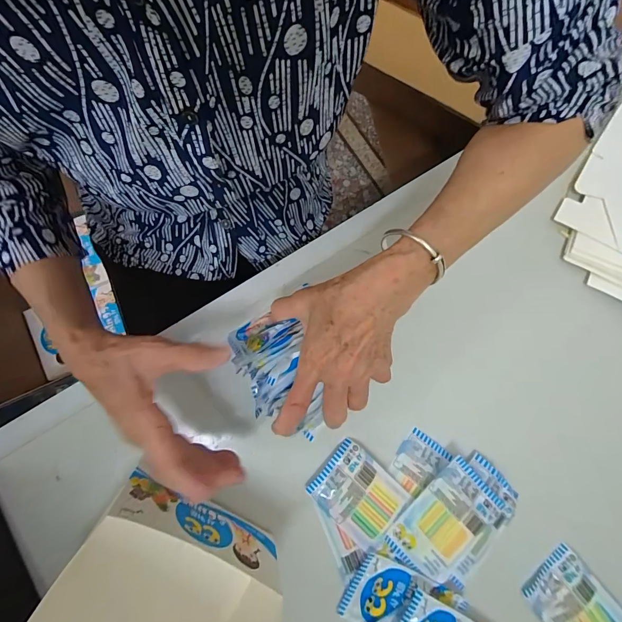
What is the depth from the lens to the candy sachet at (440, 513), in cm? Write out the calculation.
Opposite edges: (481, 473), (406, 566)
Physical size parallel to the image plane ≈ 10.9 cm
Size in pixels = sqrt((481 - 406)^2 + (566 - 473)^2) = 119 px
Focal length ≈ 340 px
Distance from the camera = focal length * physical size / size in pixels = 340 * 10.9 / 119 = 31.1 cm
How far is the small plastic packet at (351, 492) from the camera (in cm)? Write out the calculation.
Opposite edges: (335, 557), (403, 489)
Physical size parallel to the image plane ≈ 9.1 cm
Size in pixels = sqrt((403 - 335)^2 + (557 - 489)^2) = 96 px
Distance from the camera = focal length * physical size / size in pixels = 340 * 9.1 / 96 = 32.2 cm
